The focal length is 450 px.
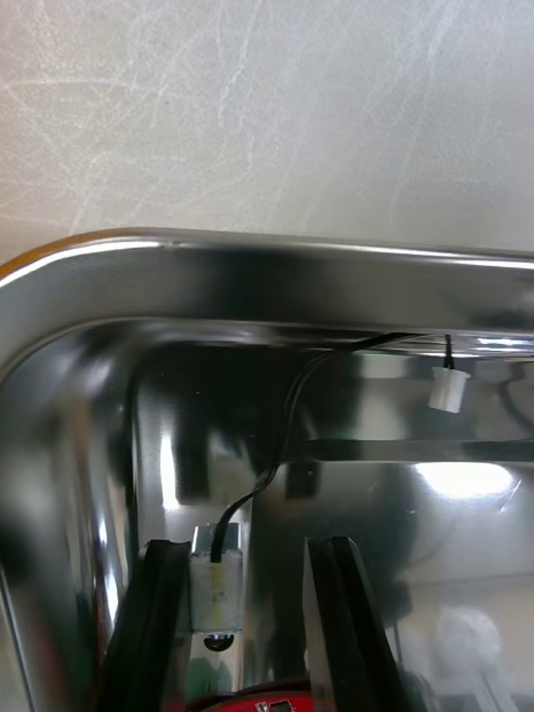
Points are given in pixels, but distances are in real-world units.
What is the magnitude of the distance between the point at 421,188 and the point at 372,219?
11mm

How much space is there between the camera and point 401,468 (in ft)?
0.367

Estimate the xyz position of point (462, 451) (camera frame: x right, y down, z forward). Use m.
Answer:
(0.048, 0.024, 0.113)

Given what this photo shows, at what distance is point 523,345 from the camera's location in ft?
0.330

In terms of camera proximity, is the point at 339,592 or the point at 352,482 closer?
the point at 339,592

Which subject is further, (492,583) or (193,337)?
(492,583)

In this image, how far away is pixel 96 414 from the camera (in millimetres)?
95

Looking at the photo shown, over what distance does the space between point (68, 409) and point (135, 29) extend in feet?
0.225

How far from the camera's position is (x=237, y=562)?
99 mm

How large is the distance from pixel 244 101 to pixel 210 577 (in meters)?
0.093

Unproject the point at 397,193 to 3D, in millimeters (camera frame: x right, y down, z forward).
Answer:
(25, -32, 87)

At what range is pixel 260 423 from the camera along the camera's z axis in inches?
4.17

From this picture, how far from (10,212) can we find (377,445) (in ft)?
0.306

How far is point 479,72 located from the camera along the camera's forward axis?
0.079m

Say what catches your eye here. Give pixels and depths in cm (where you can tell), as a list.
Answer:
- black cable [280, 443]
- white connector [447, 388]: 10.6 cm

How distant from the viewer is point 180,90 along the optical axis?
0.251 feet

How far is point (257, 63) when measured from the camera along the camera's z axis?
76 millimetres

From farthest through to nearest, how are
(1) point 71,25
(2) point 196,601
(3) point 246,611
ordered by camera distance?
(3) point 246,611 > (2) point 196,601 > (1) point 71,25
